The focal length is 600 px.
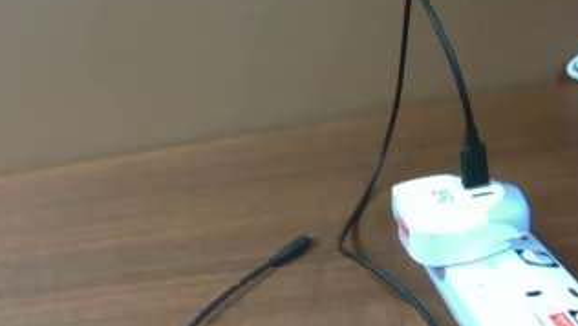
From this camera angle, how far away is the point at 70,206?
1.779 feet

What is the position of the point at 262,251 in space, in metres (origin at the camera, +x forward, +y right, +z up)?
(0.439, -0.021, -0.065)

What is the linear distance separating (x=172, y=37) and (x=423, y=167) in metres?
0.268

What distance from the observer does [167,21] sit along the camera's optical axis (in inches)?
22.64

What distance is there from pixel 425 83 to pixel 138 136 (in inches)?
11.97

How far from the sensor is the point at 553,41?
0.631 m

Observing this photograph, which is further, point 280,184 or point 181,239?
point 280,184

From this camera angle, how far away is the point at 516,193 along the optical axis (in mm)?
366

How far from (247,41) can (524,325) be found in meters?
0.379

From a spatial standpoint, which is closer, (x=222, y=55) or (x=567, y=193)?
(x=567, y=193)

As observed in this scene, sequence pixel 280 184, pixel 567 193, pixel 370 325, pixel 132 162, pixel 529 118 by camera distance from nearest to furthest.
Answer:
pixel 370 325
pixel 567 193
pixel 280 184
pixel 529 118
pixel 132 162

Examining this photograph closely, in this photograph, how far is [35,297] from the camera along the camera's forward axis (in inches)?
16.59

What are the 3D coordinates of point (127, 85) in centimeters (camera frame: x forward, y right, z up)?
(60.0, -16.9, 8.1)

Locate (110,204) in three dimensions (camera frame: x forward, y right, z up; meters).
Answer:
(0.536, -0.167, -0.039)

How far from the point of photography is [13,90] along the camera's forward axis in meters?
0.588

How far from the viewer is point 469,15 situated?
1.998 feet

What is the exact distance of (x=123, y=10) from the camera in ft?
1.855

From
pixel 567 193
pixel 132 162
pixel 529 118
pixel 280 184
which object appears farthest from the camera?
pixel 132 162

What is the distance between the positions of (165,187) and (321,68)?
0.657 ft

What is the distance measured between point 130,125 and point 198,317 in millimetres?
298

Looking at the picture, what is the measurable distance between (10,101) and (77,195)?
5.36 inches

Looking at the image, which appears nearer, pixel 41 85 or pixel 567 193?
pixel 567 193

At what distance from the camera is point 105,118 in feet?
2.013
